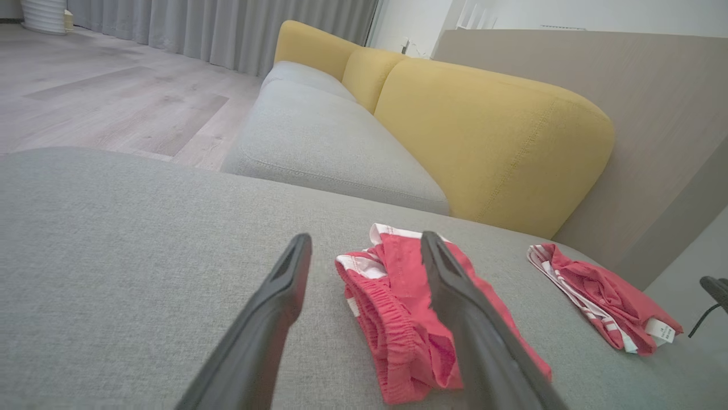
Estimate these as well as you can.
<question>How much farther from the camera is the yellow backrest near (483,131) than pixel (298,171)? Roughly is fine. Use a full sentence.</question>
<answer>Relative to pixel (298,171), the yellow backrest near (483,131) is further back by 0.15 meters.</answer>
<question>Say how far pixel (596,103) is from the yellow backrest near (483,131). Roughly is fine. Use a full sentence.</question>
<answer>Pixel (596,103) and the yellow backrest near (483,131) are 0.37 meters apart.</answer>
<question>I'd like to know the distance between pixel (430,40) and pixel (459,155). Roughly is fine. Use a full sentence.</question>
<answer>Going straight from pixel (430,40) to pixel (459,155) covers 1.36 meters.</answer>
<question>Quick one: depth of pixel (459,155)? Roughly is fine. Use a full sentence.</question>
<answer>Measured from the camera, pixel (459,155) is 0.80 meters away.</answer>
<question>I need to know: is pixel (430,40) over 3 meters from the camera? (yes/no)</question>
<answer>no</answer>
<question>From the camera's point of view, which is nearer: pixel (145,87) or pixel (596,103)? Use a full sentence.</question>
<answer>Depth-wise, of pixel (145,87) and pixel (596,103), the nearer is pixel (596,103).</answer>
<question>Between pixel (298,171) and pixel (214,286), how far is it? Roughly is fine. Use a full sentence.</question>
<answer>The distance from pixel (214,286) to pixel (298,171) is 0.39 meters.</answer>
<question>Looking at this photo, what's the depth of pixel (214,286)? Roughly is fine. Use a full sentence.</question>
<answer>The depth of pixel (214,286) is 0.22 meters.</answer>
